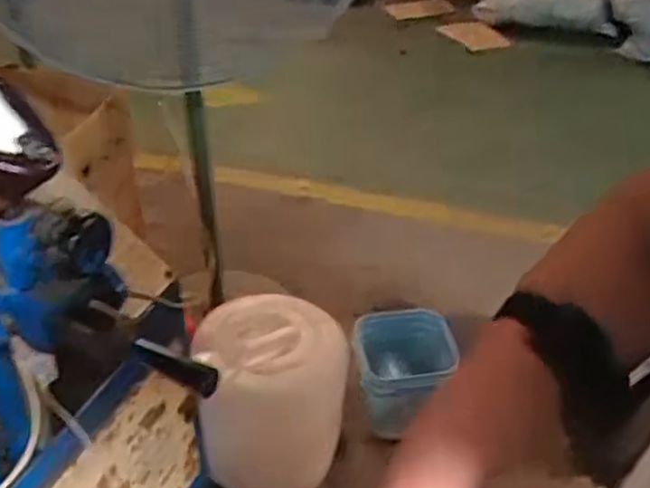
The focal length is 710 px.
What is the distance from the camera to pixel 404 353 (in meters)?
1.65

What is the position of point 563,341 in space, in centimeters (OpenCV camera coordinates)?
(13.3, 5.5, 41.1)

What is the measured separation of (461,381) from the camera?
1.343ft

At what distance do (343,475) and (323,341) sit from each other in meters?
0.35

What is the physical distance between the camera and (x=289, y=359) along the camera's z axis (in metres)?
1.34

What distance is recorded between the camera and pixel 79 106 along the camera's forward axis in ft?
4.92

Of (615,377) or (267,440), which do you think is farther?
(267,440)

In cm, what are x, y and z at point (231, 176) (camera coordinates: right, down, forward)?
(-32.6, -23.4, 246.0)

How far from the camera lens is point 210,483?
1384 millimetres

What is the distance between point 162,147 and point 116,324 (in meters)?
2.00

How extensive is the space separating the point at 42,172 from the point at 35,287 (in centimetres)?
14.7

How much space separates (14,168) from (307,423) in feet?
3.32

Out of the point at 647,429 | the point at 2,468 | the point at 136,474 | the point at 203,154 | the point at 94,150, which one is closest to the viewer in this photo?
the point at 647,429

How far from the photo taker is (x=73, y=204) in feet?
3.14

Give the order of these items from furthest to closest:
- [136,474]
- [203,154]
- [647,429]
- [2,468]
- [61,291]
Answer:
1. [203,154]
2. [136,474]
3. [2,468]
4. [61,291]
5. [647,429]

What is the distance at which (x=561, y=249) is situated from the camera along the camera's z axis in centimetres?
43.2

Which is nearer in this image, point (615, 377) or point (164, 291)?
point (615, 377)

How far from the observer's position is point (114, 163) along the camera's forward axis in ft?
4.50

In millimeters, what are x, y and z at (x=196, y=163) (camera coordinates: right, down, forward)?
(-275, -171, 1505)

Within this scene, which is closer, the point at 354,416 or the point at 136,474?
the point at 136,474

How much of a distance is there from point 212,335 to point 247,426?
0.19 m

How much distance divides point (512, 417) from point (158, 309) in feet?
2.25

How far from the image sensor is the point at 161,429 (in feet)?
3.44
